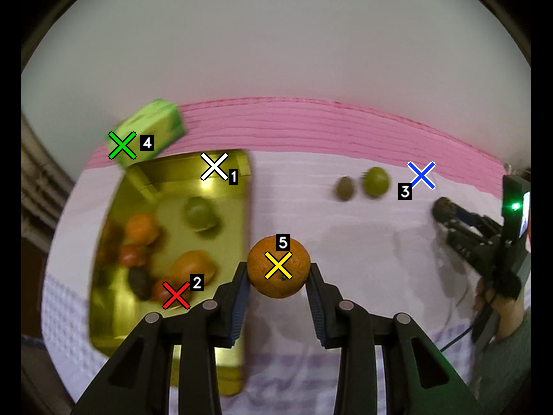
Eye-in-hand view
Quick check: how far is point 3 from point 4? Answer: 18.4 inches
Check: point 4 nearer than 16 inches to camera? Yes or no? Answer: yes
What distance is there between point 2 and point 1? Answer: 5.9 inches
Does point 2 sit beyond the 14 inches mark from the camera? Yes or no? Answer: no
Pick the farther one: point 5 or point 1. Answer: point 1
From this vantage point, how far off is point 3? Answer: 9.9 inches
